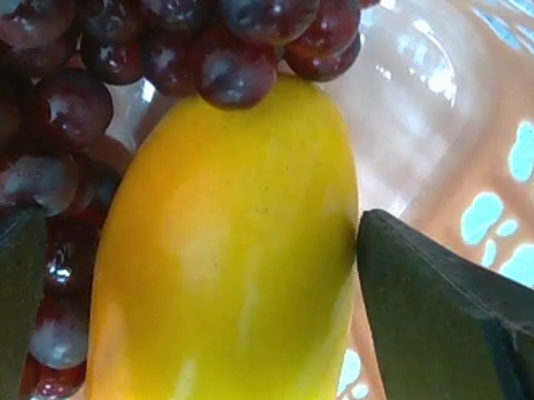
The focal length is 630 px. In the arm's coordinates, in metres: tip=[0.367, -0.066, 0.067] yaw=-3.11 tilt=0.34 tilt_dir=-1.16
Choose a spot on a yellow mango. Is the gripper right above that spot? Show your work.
Yellow mango: at (222, 291)
Going straight down, the gripper lands at: (199, 198)
Error right in the image ≈ 0.009 m
Error up in the image ≈ 0.003 m
Image right, in the arm's axes = (cos(yaw), sin(yaw)) = (cos(-3.11), sin(-3.11)) = (-1.000, -0.032)
Image up, in the arm's axes = (-sin(yaw), cos(yaw)) = (0.032, -1.000)
Move = error right × image right + error up × image up = 0.009 × (-1.000, -0.032) + 0.003 × (0.032, -1.000) = (-0.009, -0.003) m
New position = tip + move = (0.367, -0.066) + (-0.009, -0.003) = (0.358, -0.069) m
Length of the move = √((-0.009)² + (-0.003)²) = 0.009 m
Lined up (within 0.02 m)? 0.009 < 0.02, so yes
